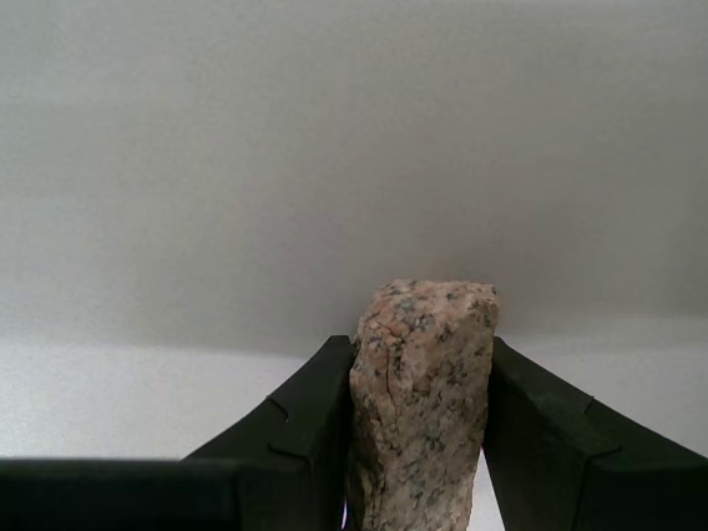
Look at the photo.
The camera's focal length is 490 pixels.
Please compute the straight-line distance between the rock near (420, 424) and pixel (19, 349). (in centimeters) 8.7
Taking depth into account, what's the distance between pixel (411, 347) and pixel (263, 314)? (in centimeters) 4.2
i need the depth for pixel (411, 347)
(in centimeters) 7.7
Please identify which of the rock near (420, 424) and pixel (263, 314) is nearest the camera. rock near (420, 424)
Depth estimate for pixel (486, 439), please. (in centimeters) 9.1
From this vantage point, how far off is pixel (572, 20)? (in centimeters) 9.8
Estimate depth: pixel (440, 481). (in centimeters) 8.7
